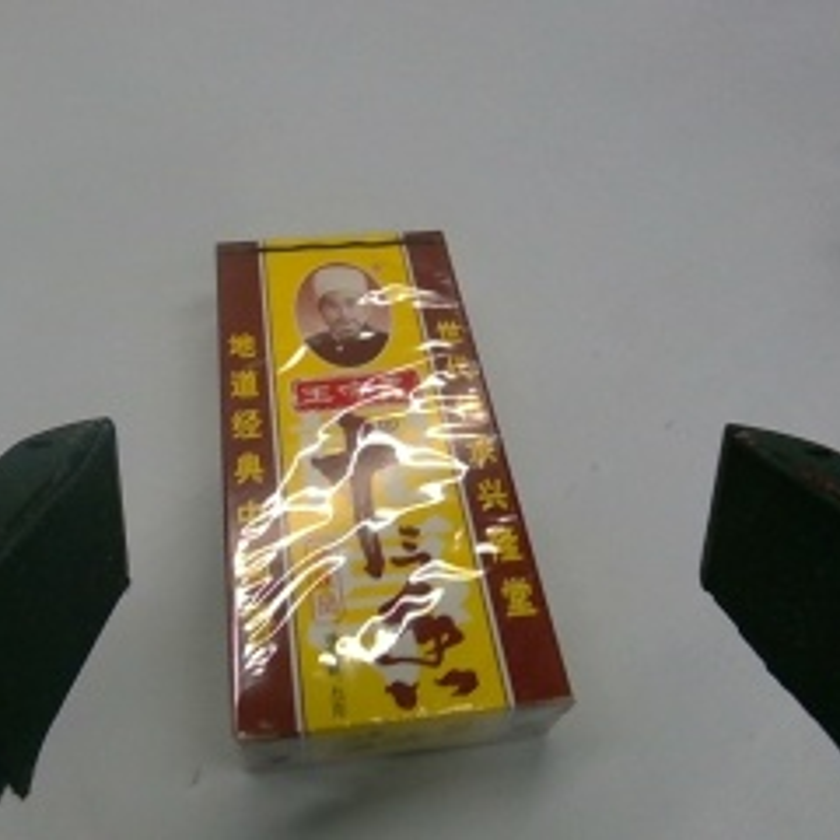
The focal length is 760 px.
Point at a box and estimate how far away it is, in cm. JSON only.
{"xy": [390, 628], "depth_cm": 13.6}
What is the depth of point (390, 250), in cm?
19.1
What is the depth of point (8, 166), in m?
0.242
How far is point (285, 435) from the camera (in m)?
0.159
